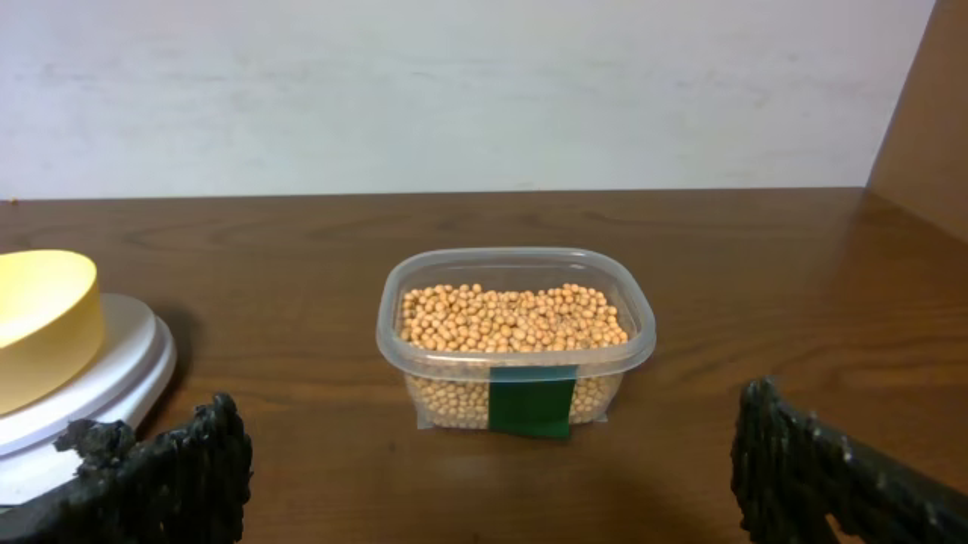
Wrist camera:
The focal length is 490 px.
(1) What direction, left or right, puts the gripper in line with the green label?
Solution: My answer: right.
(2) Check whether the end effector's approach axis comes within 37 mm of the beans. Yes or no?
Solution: no
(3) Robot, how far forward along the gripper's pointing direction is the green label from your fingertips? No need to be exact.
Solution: Estimated 143 mm.
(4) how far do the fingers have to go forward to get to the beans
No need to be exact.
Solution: About 202 mm, forward only.
